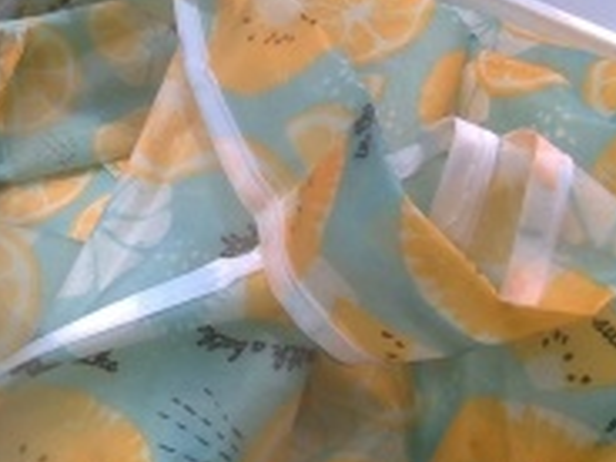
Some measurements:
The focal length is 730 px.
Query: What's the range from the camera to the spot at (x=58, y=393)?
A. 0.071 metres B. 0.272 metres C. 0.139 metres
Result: C. 0.139 metres
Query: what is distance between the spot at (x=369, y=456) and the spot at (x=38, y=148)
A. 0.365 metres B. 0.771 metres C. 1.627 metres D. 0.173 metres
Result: D. 0.173 metres
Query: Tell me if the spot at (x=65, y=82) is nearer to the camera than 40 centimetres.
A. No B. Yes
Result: B. Yes
